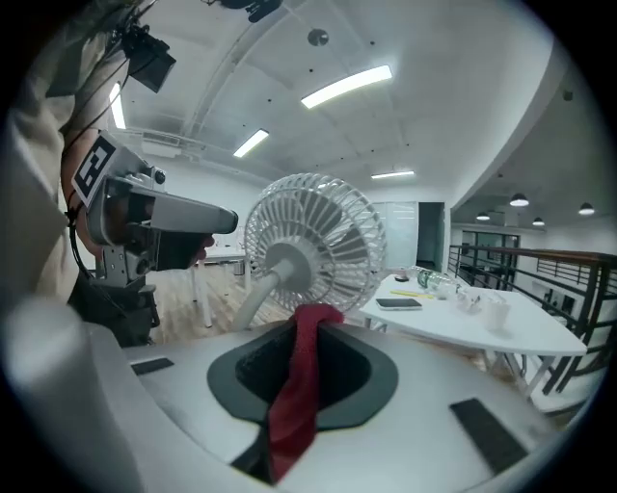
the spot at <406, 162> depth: 360 centimeters
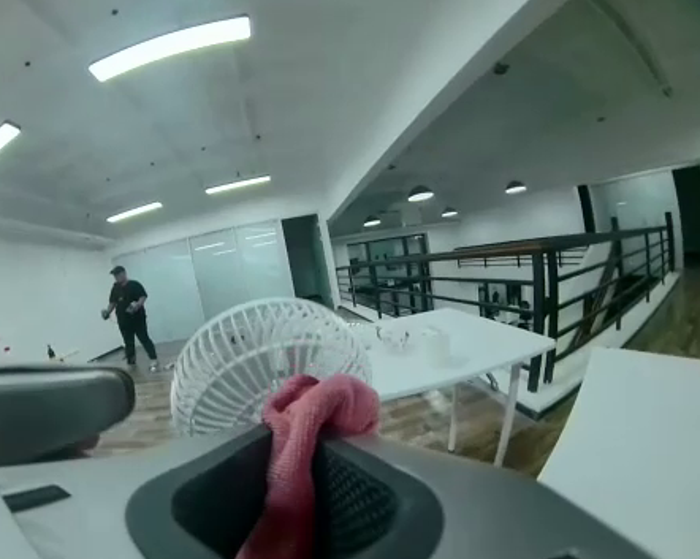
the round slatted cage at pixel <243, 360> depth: 11 centimeters
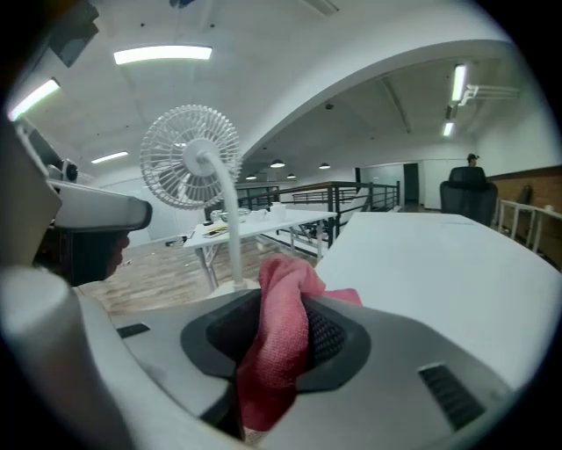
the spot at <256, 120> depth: 239 centimeters
